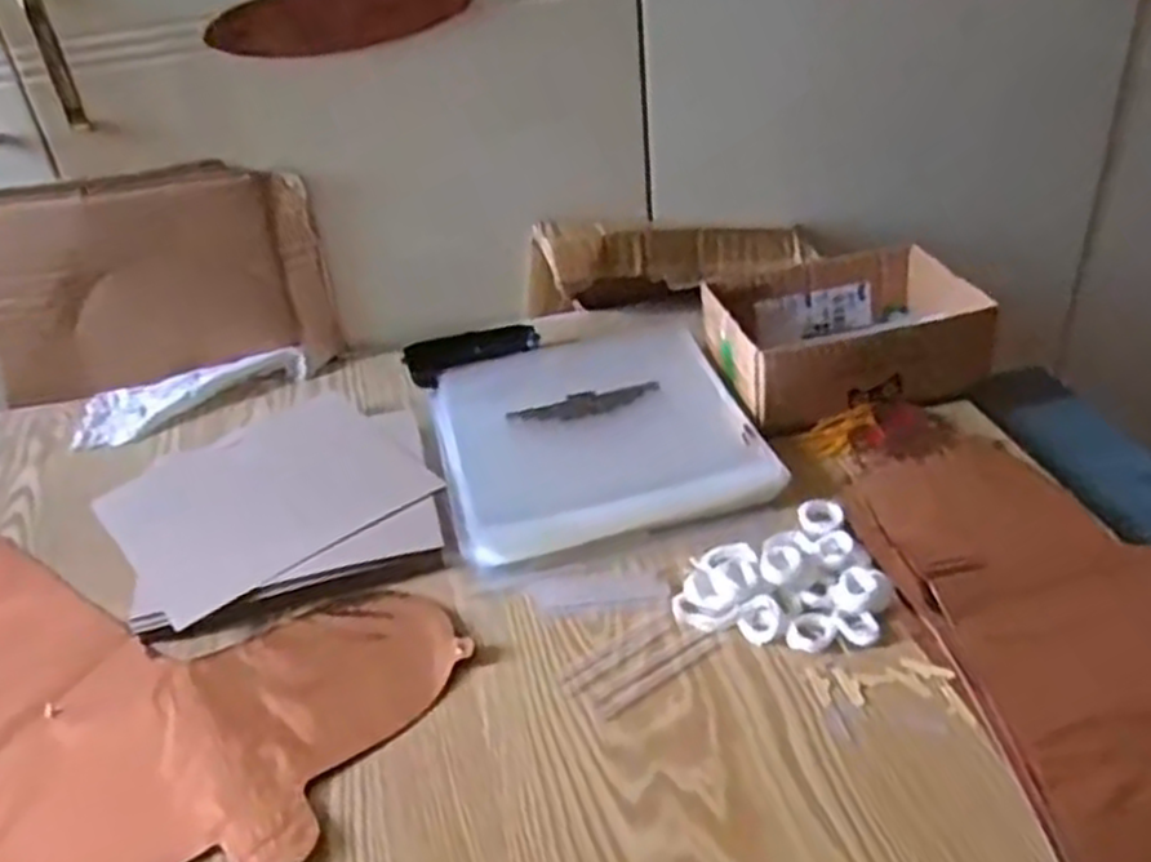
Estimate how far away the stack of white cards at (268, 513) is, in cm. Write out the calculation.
Opposite edges: (124, 554), (423, 457)
Actual size ~ 21.5 cm
Apparent size = sqrt((423 - 124)**2 + (554 - 457)**2) = 314 px
Focal length ~ 980 px
Depth = focal length * actual size / apparent size = 980 * 21.5 / 314 = 67.1 cm
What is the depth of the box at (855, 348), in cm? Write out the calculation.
Opposite edges: (714, 361), (997, 304)
Actual size ~ 21.7 cm
Apparent size = sqrt((997 - 714)**2 + (361 - 304)**2) = 289 px
Depth = focal length * actual size / apparent size = 980 * 21.7 / 289 = 73.6 cm
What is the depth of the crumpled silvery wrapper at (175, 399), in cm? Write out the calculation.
Opposite edges: (75, 428), (307, 369)
Actual size ~ 19.4 cm
Apparent size = sqrt((307 - 75)**2 + (428 - 369)**2) = 239 px
Depth = focal length * actual size / apparent size = 980 * 19.4 / 239 = 79.5 cm
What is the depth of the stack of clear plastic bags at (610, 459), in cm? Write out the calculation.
Opposite edges: (459, 545), (786, 466)
Actual size ~ 24.5 cm
Apparent size = sqrt((786 - 459)**2 + (545 - 466)**2) = 336 px
Depth = focal length * actual size / apparent size = 980 * 24.5 / 336 = 71.5 cm
